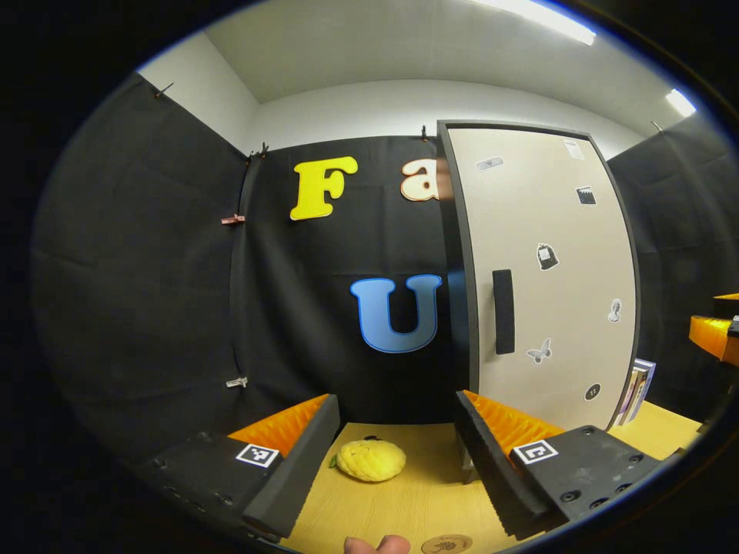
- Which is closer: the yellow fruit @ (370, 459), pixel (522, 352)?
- Pixel (522, 352).
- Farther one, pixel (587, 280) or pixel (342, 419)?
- Pixel (342, 419).
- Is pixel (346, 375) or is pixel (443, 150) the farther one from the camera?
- Pixel (346, 375).
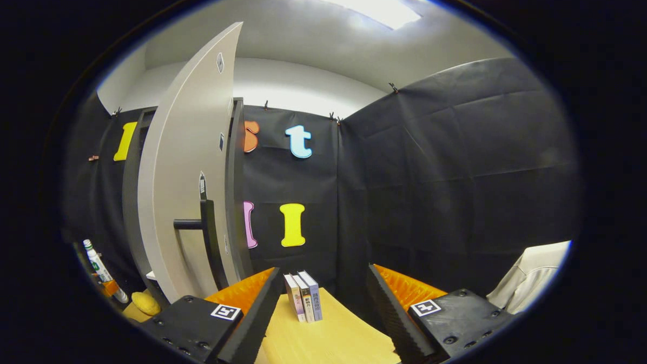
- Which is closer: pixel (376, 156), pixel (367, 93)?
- Pixel (376, 156).
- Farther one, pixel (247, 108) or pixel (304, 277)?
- Pixel (247, 108).
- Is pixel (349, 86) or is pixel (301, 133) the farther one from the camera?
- Pixel (349, 86).
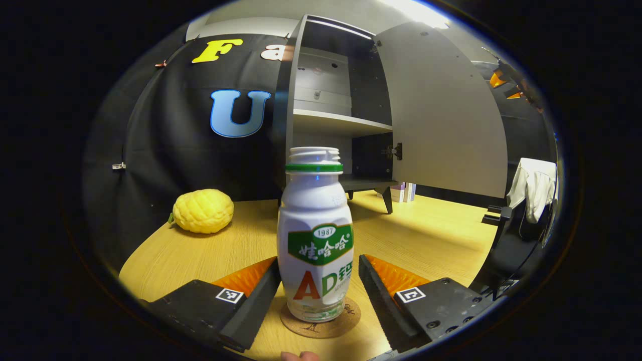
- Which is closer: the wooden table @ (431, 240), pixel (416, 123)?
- The wooden table @ (431, 240).
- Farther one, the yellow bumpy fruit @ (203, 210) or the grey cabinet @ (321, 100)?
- The grey cabinet.
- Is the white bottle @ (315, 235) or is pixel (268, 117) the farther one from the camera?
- Pixel (268, 117).
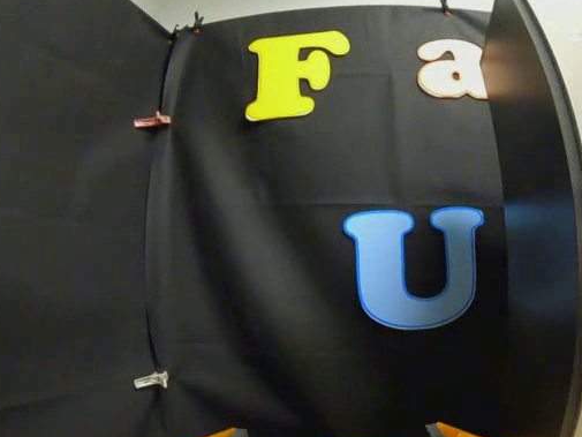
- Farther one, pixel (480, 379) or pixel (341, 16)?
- Pixel (341, 16).
